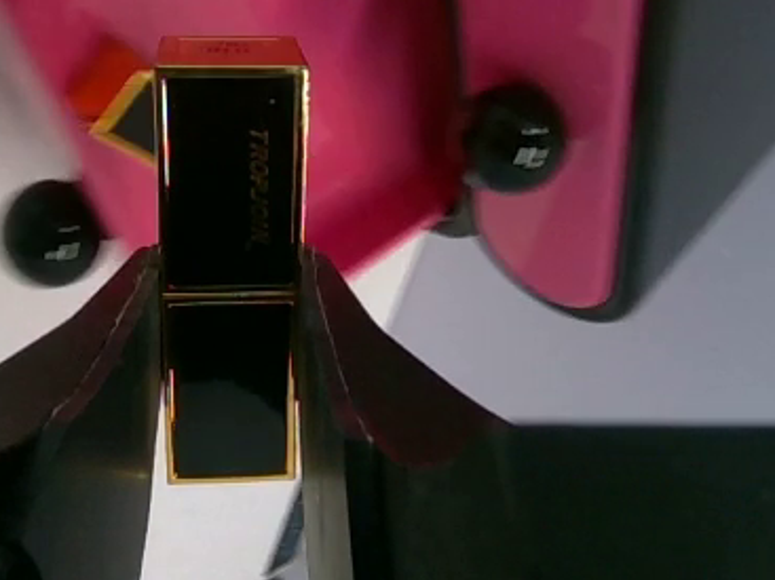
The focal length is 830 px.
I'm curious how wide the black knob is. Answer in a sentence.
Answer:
The width of the black knob is 25 mm.
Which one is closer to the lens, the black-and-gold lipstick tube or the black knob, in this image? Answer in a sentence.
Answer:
From the camera's viewpoint, the closer of the black-and-gold lipstick tube and the black knob is the black-and-gold lipstick tube.
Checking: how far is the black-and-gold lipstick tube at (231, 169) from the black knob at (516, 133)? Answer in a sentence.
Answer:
The distance from the black-and-gold lipstick tube to the black knob is 110 mm.
